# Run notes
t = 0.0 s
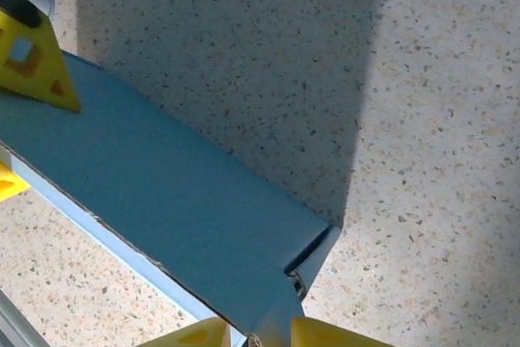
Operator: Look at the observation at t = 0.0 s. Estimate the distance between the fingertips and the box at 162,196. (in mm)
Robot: 56 mm
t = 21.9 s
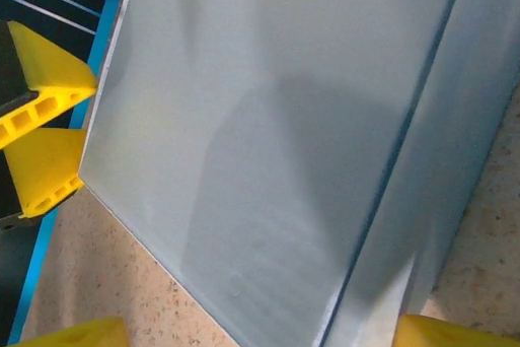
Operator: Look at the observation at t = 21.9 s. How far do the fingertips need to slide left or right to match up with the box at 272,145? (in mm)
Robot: 3 mm to the right
